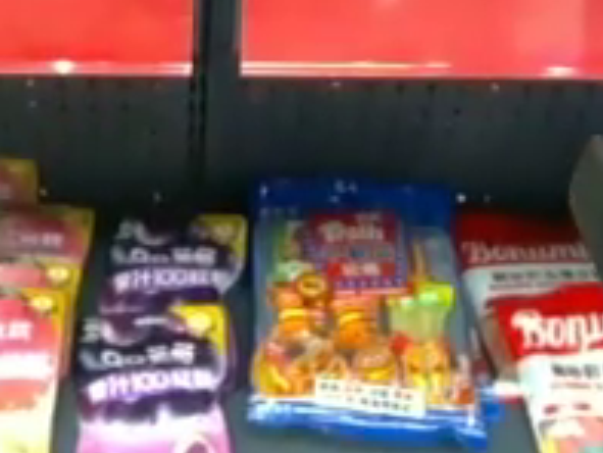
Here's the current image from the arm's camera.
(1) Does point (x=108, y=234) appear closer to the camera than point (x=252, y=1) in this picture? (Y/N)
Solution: N
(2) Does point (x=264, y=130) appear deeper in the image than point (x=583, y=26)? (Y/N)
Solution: Y
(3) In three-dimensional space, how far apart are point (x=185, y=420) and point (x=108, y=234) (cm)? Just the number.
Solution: 19.2
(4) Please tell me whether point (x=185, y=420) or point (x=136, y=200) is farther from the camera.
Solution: point (x=136, y=200)
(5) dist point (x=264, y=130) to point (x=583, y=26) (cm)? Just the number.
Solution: 40.7
